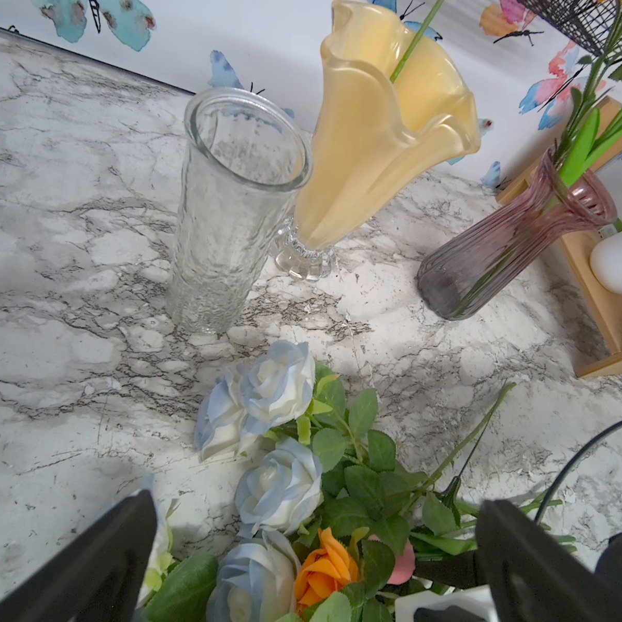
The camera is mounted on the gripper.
### Horizontally in the photo, is the path from the purple vase seen at (467,270) to the orange bloom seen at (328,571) to the right or to the left?
left

### Image question: is the purple vase seen at (467,270) up or down from the yellow vase seen at (391,128)?
down

### How should the gripper move sideways to get away from the yellow vase seen at (391,128): to the left or to the right?
left

### Would a 40 cm forward shift leave the gripper's fingertips short of the yellow vase seen at (391,128)? Yes or no?
no

